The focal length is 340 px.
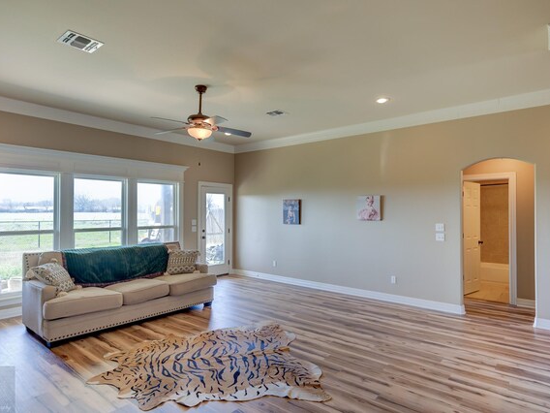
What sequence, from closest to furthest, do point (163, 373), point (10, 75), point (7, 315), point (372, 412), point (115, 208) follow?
point (372, 412) → point (163, 373) → point (10, 75) → point (7, 315) → point (115, 208)

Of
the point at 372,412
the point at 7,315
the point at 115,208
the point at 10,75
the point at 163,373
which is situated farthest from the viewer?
the point at 115,208

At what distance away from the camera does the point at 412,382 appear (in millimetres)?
2989

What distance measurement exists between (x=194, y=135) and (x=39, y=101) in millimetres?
2659

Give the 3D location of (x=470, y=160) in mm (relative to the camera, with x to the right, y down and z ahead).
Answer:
(2888, -681, 5009)

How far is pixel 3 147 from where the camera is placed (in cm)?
464

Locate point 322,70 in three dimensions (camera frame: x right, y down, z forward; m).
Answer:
(0.53, -1.52, 3.75)

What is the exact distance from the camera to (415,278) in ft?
17.9

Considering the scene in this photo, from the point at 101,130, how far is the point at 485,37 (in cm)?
559

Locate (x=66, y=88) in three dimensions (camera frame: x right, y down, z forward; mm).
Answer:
(-2707, -1524, 4304)

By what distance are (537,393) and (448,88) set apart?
135 inches

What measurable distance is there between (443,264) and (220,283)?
4195mm

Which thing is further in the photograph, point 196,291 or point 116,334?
point 196,291

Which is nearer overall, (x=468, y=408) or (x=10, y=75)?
(x=468, y=408)

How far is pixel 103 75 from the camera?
387cm

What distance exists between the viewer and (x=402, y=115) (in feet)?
18.2

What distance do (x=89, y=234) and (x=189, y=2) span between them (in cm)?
441

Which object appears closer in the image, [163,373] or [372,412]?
[372,412]

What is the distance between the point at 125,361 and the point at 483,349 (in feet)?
12.5

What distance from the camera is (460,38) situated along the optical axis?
10.1 ft

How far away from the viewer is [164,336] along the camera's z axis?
405 centimetres

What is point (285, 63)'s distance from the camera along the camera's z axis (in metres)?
3.57

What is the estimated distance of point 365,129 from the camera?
602 cm
